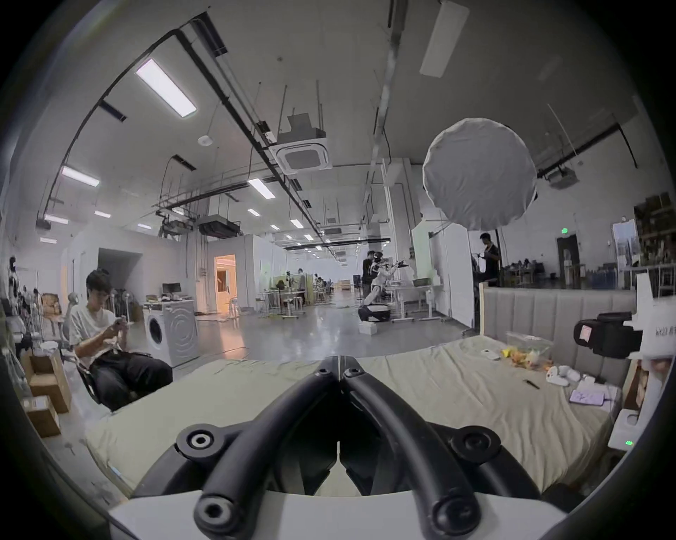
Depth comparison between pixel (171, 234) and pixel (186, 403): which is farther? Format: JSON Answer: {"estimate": "pixel (171, 234)"}
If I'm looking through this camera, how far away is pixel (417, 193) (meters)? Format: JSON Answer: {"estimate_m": 6.29}
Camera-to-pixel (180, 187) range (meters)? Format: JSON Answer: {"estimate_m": 5.71}
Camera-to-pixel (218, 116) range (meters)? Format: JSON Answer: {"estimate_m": 3.37}
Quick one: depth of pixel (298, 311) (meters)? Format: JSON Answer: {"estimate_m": 6.14}
